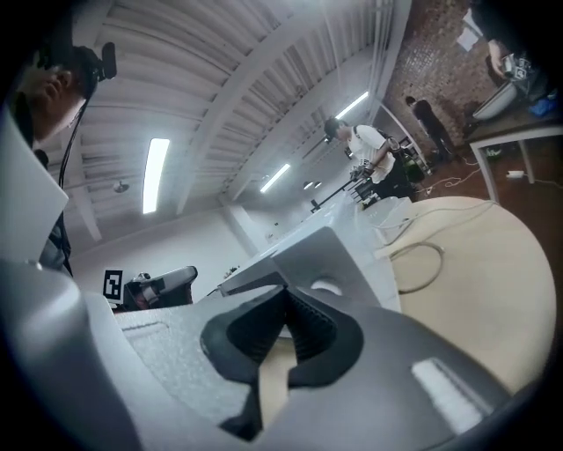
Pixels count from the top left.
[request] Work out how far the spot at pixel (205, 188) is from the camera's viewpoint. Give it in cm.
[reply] 279.4 cm.
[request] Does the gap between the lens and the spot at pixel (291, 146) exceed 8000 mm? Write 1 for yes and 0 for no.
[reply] 0
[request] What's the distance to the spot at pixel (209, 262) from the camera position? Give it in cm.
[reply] 246.7 cm.
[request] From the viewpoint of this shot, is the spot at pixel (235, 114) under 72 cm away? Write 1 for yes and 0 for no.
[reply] 0
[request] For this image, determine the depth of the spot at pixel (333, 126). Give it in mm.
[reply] 1081 mm.
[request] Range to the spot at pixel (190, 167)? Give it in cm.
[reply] 171.2 cm.
